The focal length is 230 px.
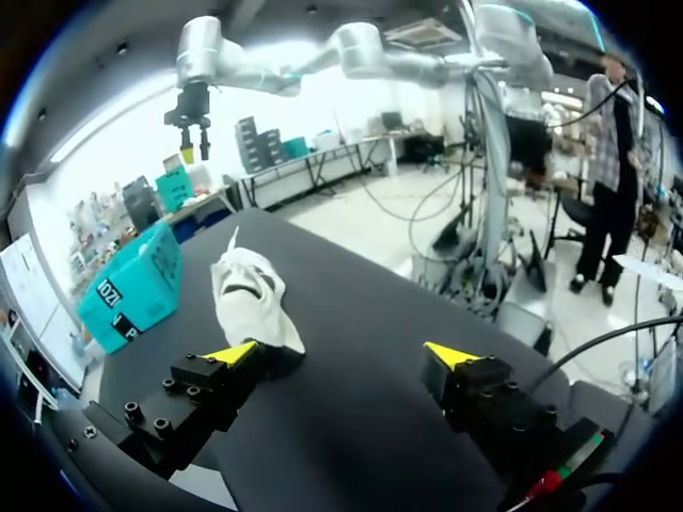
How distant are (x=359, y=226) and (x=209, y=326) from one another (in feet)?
6.84

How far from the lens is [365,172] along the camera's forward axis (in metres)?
4.11

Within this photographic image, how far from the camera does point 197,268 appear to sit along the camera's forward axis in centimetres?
57.2

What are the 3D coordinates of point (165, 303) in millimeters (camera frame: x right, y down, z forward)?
(-402, 96, 393)

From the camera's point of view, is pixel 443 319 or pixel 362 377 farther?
pixel 443 319

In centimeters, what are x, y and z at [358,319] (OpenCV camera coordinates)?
(2.2, 8.0, 30.5)

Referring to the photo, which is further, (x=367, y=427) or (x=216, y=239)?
(x=216, y=239)

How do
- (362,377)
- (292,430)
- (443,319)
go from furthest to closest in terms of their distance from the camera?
1. (443,319)
2. (362,377)
3. (292,430)

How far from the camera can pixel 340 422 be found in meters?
0.19

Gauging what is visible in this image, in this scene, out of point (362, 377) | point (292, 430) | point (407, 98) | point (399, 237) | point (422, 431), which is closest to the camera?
point (422, 431)

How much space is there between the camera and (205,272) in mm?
536

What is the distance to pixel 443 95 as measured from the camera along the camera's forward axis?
3562mm

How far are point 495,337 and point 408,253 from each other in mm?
1589

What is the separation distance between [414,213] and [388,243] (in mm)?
660

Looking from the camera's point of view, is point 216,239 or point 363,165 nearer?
point 216,239

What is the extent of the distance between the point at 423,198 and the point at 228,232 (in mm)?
2472

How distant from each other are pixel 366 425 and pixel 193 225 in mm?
2965

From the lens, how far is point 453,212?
2189 millimetres

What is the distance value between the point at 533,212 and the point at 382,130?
3.13m

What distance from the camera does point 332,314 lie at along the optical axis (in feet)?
1.06

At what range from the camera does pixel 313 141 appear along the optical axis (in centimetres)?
301.7

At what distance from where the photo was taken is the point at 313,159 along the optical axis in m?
3.46

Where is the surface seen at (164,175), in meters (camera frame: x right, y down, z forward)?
(-2.121, -1.031, 1.931)
